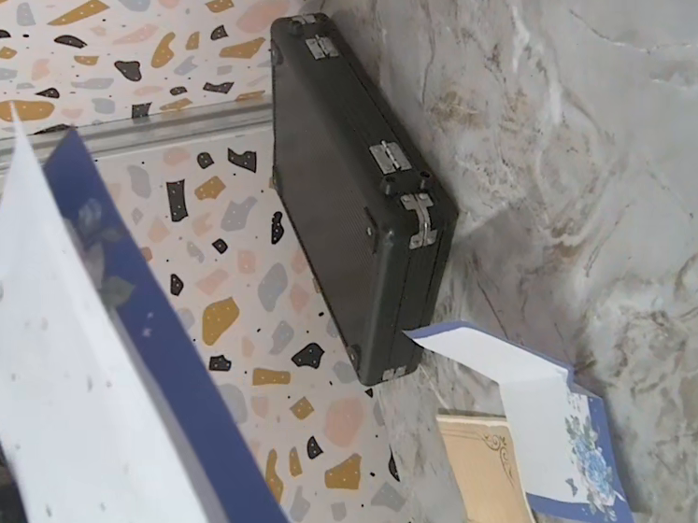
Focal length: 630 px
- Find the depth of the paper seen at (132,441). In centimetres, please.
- I'd estimate 10.8 cm.
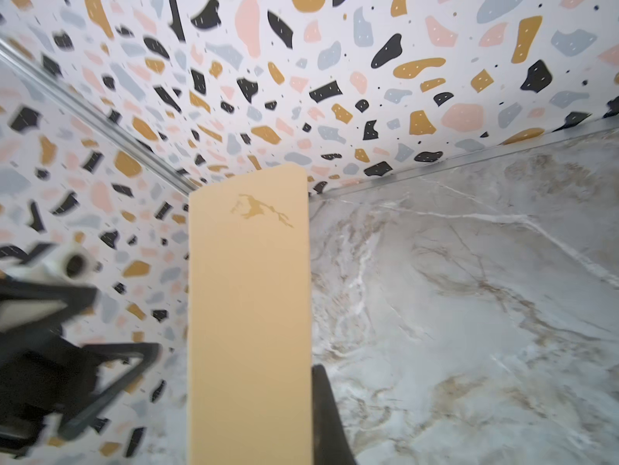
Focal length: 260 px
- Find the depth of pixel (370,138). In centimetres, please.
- I'd estimate 48.6 cm.
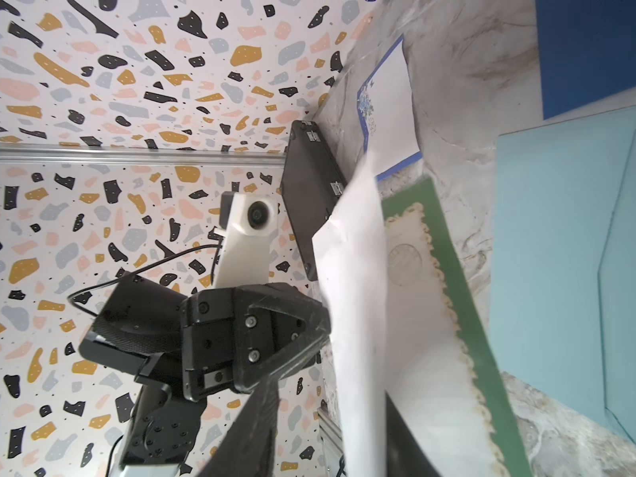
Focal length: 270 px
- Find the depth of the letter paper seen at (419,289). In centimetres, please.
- I'd estimate 12.4 cm.
